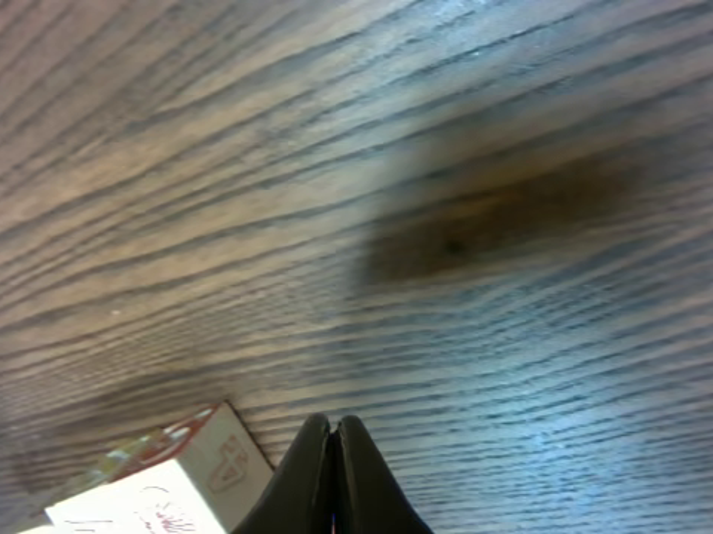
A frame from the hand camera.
Let me know whether pixel (681, 333) is farther from the camera than 0.06 metres. (Y/N) Answer: Y
Quick one: depth of pixel (138, 91)? Answer: 0.126 metres
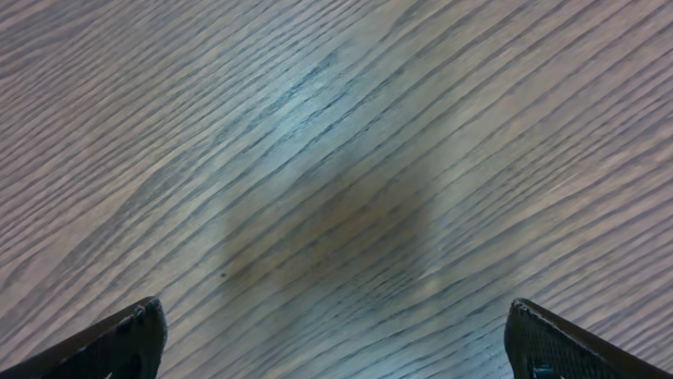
Let me know whether pixel (244, 338) is farther from the camera than 0.08 metres. (Y/N) Answer: Y
Quick one: depth of pixel (33, 174)? Answer: 0.177 metres
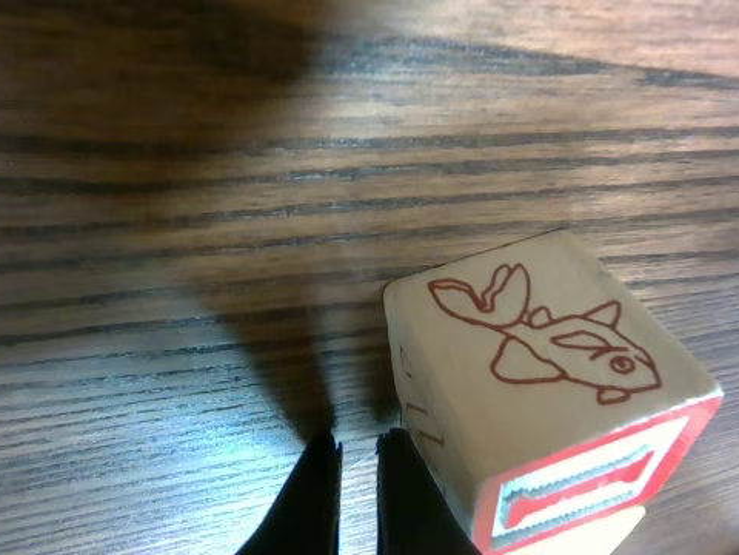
Let me know whether pixel (456, 302) is farther from the camera than 0.2 metres. (Y/N) Answer: N
Quick one: depth of pixel (19, 400)? Answer: 0.065 metres
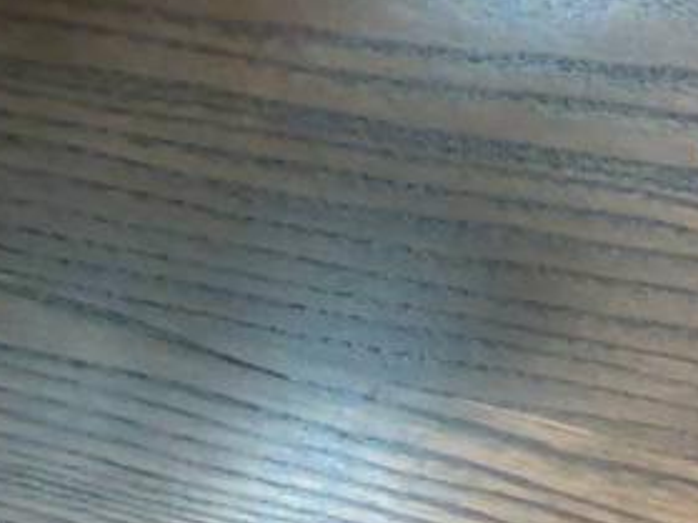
Let me know whether pixel (228, 233) is farther from the camera than 0.07 metres. (Y/N) Answer: Y
Quick one: depth of pixel (216, 103)? Answer: 0.138 metres
